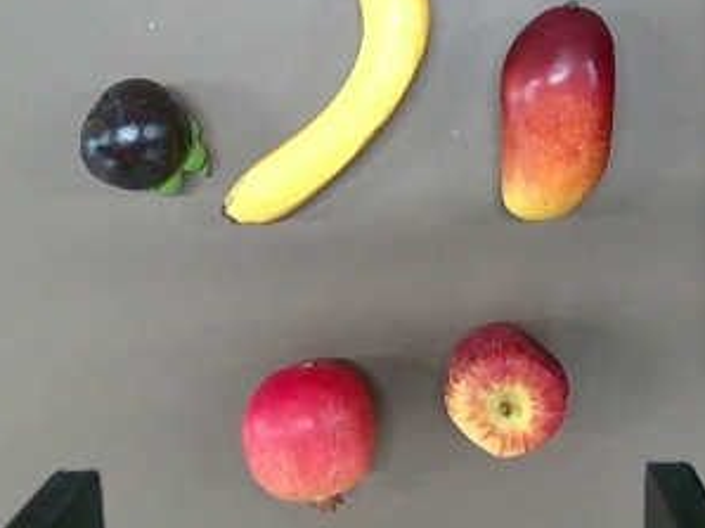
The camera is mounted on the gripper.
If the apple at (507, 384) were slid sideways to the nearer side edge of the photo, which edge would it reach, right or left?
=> Right.
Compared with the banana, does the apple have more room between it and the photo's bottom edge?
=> No.
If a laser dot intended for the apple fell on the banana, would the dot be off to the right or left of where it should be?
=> Left.
